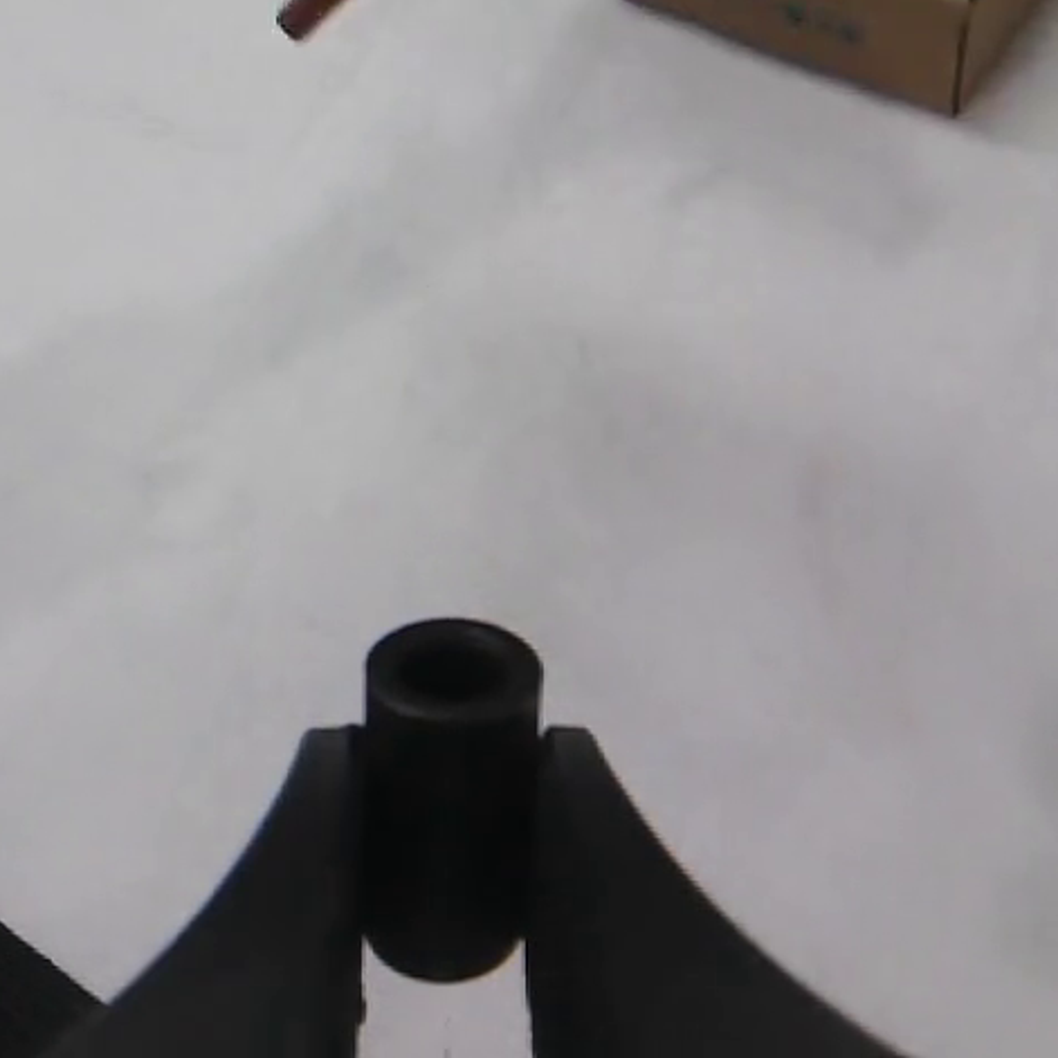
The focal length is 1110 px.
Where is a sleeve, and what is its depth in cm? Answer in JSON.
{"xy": [452, 847], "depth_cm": 10.5}
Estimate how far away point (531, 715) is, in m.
0.103
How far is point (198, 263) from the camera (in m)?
0.454
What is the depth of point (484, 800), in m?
0.103
